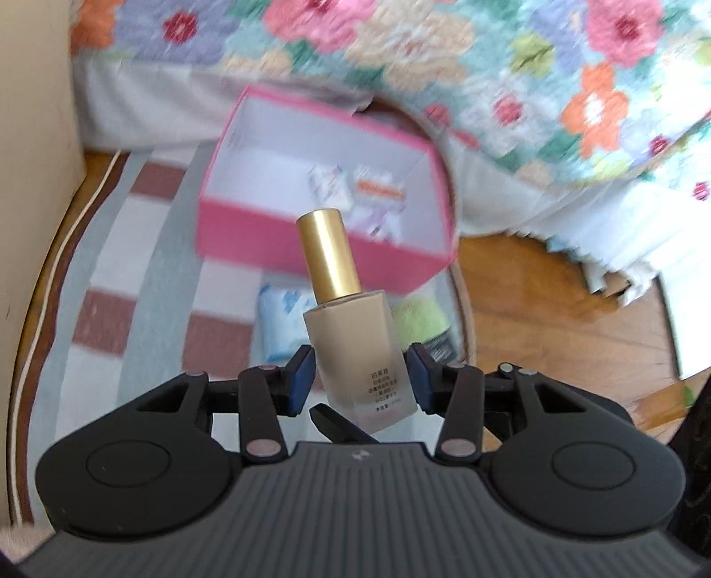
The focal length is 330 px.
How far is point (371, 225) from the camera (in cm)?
45.5
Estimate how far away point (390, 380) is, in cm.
14.1
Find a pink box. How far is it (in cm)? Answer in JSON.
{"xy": [248, 235], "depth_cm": 32.0}
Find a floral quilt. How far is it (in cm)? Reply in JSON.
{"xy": [489, 67], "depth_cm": 33.9}
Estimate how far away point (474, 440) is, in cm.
6.1
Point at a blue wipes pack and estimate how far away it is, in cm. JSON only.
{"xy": [279, 320], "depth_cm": 34.2}
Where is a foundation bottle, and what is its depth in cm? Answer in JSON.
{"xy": [355, 351], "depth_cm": 13.9}
